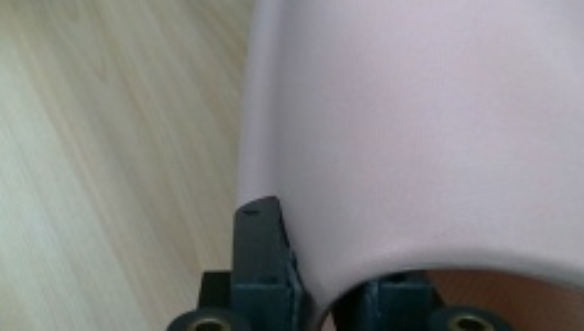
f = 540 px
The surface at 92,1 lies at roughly 36.5 centimetres from the camera.
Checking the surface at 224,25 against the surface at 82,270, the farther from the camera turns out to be the surface at 224,25.
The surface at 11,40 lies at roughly 35.1 centimetres from the camera.
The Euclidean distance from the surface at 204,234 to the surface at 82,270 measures 7.7 centimetres.
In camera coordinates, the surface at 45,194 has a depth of 32.3 centimetres.
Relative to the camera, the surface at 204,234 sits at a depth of 32.6 centimetres.
